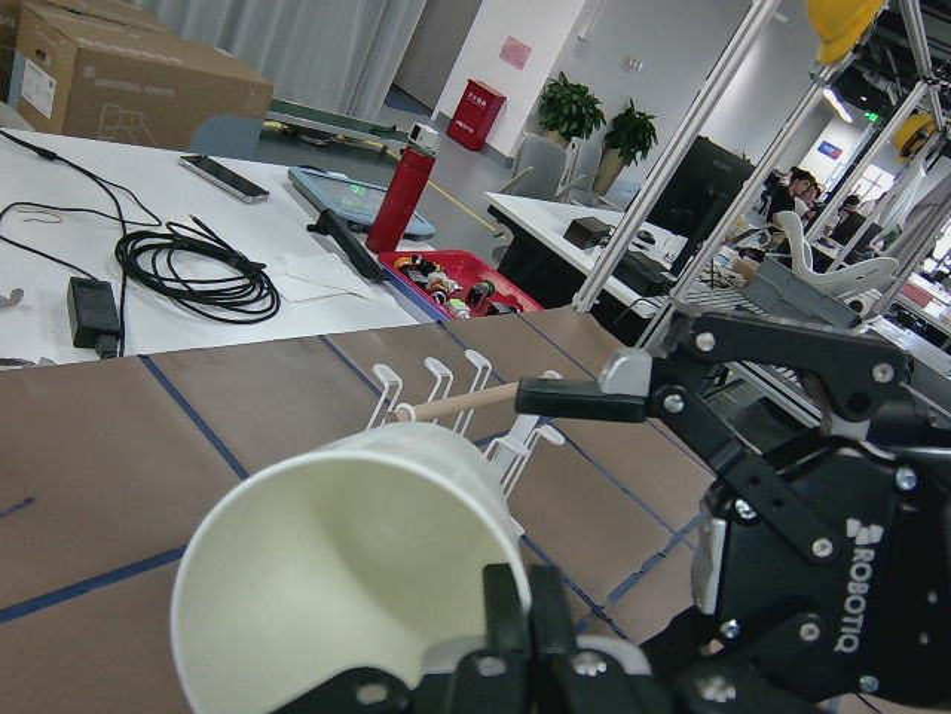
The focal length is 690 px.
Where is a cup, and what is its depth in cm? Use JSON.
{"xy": [342, 558], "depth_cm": 21.2}
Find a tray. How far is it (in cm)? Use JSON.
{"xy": [464, 267], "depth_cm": 151.8}
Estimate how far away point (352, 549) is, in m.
0.214
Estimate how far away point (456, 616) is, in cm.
20.6
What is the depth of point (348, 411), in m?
0.791
